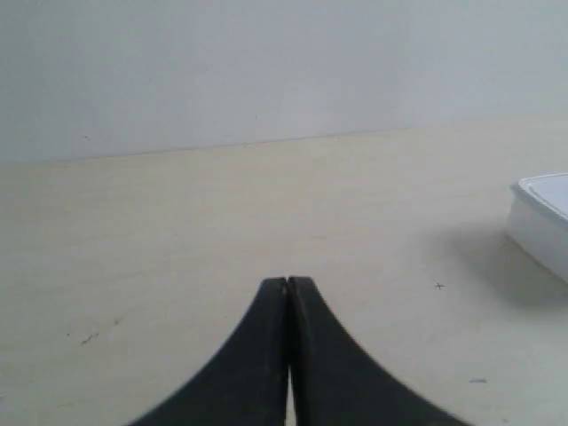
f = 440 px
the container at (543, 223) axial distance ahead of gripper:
31.7 centimeters
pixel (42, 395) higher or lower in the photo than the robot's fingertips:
lower
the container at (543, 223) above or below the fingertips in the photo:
above
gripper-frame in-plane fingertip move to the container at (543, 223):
26.9 centimeters right, 11.7 centimeters down
